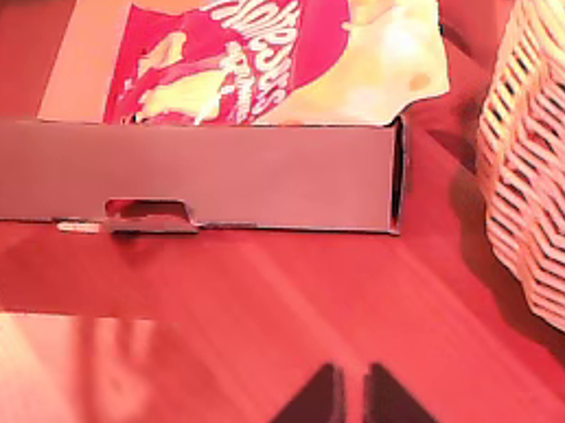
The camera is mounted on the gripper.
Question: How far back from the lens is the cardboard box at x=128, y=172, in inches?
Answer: 14.6 inches.

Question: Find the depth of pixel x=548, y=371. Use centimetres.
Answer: 35.9 centimetres.

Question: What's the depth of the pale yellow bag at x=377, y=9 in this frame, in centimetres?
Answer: 38.7 centimetres.

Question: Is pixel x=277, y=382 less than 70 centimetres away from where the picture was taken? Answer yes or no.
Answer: Yes.

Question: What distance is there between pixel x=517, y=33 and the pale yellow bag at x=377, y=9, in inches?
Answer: 3.7 inches.

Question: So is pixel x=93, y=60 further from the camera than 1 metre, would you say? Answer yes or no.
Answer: No.

